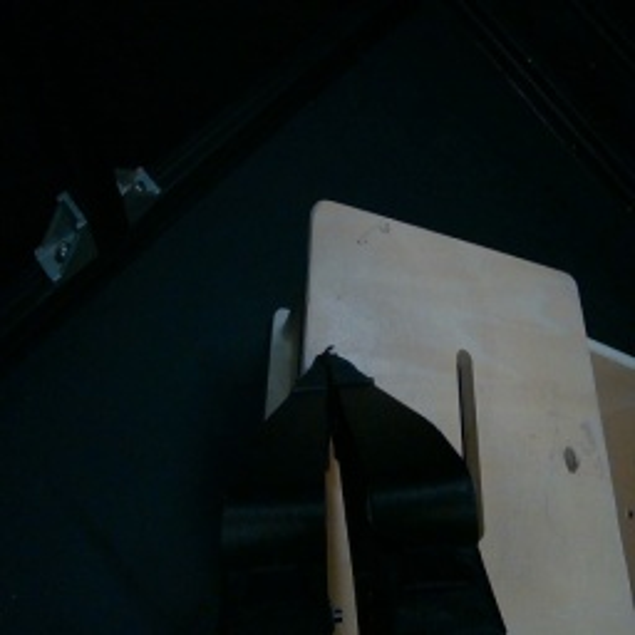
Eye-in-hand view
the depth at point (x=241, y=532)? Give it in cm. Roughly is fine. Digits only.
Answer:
7
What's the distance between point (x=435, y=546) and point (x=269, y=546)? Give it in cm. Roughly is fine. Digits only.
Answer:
3
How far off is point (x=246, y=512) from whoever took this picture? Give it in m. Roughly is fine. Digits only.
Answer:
0.07
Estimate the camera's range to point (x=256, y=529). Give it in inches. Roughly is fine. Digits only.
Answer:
3
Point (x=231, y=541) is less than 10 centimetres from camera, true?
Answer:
Yes.
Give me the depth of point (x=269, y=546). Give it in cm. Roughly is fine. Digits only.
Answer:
7
